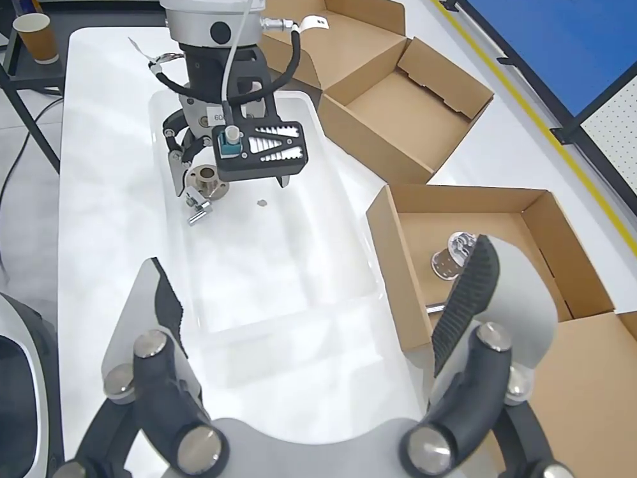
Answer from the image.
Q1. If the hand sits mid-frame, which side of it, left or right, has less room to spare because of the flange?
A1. left

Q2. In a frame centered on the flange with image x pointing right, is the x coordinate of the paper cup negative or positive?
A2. negative

